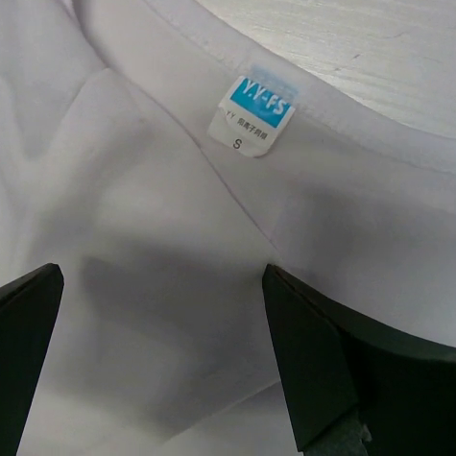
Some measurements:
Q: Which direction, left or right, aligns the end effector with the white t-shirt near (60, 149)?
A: left
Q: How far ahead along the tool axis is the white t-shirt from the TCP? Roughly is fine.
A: approx. 5cm
